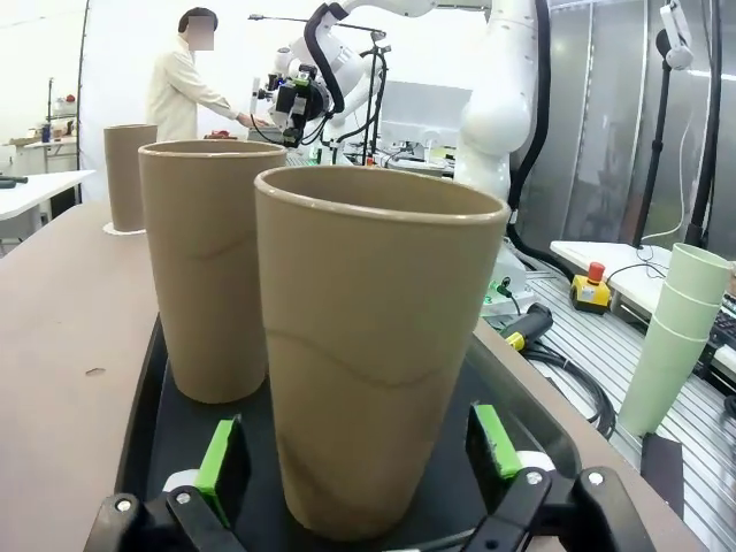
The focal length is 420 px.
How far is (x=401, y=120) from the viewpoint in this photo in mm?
2147

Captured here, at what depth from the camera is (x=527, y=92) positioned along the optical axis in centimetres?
58.5

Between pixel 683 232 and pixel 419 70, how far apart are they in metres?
2.47

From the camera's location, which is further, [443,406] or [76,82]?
[76,82]

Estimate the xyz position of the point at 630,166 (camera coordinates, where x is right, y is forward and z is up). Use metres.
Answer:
(1.736, 2.221, 0.769)

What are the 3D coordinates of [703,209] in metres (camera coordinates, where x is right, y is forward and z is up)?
(0.442, 0.403, 0.098)

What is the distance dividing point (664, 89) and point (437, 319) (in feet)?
4.18

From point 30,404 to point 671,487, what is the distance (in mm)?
618

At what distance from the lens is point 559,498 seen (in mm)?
90

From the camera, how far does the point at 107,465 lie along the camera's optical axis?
0.19 metres

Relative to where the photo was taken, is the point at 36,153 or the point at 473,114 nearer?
the point at 473,114

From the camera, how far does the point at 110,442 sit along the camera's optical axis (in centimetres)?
20.6

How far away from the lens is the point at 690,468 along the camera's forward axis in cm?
37.8

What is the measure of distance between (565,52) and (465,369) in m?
3.27

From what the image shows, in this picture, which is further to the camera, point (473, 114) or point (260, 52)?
point (260, 52)

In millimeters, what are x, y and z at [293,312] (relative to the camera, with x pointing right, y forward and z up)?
(-20, 122, -8)

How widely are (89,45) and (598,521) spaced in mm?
4388

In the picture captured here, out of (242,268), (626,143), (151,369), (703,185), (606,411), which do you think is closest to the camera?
(242,268)

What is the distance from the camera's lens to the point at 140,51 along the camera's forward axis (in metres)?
2.99

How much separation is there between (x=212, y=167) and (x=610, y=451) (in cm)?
29.8

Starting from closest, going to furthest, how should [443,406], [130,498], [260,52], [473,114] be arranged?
[130,498] → [443,406] → [473,114] → [260,52]

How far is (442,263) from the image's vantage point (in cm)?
10.8

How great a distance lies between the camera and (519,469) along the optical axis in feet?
0.33
